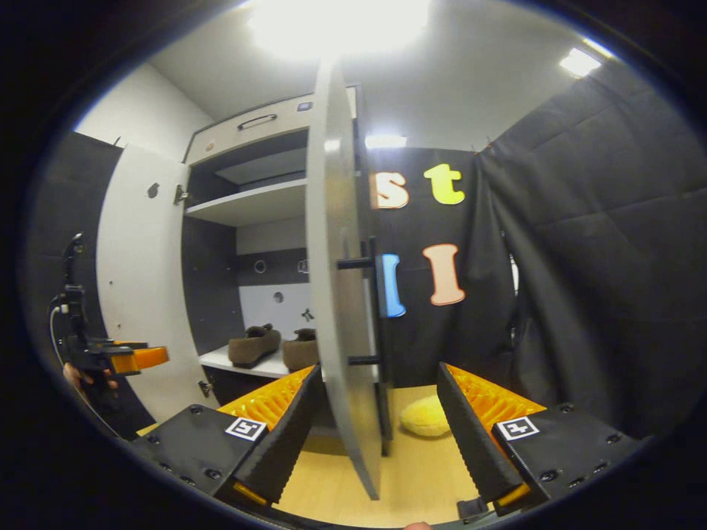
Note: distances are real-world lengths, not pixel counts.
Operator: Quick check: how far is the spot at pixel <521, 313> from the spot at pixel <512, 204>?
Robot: roughly 57.3 centimeters
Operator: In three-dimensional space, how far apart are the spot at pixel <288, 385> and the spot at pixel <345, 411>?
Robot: ~8.5 centimeters
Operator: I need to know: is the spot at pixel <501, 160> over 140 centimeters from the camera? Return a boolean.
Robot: false
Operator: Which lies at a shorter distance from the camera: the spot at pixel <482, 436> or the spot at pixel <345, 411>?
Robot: the spot at pixel <482, 436>
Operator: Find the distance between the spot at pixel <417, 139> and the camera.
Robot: I'd say 114.7 centimeters.
